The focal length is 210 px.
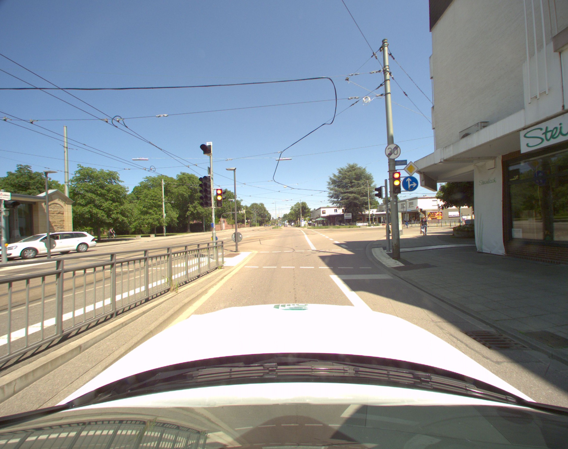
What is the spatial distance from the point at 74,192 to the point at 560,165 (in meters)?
38.0

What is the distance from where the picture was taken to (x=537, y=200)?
641cm

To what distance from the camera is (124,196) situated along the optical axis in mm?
28301

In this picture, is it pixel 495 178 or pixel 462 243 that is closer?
pixel 495 178

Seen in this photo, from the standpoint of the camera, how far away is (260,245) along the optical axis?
50.7ft

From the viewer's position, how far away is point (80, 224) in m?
26.2

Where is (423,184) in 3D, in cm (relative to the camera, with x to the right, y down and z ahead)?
(574, -164, 901)

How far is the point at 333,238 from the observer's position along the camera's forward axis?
20163 mm

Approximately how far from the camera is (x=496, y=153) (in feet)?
22.2

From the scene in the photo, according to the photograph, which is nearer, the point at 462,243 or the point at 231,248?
the point at 462,243

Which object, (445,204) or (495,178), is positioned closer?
(495,178)

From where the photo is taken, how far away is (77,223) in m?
25.0

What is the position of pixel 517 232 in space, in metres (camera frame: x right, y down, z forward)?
(7.24, 0.28, 6.72)

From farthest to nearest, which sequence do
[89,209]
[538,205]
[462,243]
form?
[89,209]
[462,243]
[538,205]

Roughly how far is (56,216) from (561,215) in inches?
1294

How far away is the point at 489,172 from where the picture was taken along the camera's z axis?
737 centimetres

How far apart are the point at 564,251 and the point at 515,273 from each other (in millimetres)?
1746

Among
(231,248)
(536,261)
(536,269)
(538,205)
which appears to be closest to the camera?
(536,269)

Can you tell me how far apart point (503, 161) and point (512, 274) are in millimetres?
4096

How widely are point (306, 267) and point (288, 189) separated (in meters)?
18.4

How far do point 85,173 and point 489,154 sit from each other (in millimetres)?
37185

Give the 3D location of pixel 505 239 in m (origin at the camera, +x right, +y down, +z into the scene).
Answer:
(7.14, 0.51, 6.98)

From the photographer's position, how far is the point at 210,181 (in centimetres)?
925
